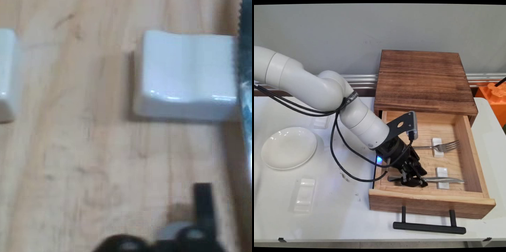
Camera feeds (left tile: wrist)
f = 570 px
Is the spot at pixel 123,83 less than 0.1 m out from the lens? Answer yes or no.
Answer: no
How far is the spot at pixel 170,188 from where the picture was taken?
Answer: The camera sees the spot at pixel 170,188 at a depth of 21.6 cm.
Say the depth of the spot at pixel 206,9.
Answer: In camera coordinates, the spot at pixel 206,9 has a depth of 25.5 cm.
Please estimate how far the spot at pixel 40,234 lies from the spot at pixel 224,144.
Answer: In the real scene, the spot at pixel 40,234 and the spot at pixel 224,144 are separated by 7.8 cm, point to point.
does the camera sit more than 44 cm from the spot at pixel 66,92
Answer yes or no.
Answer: no
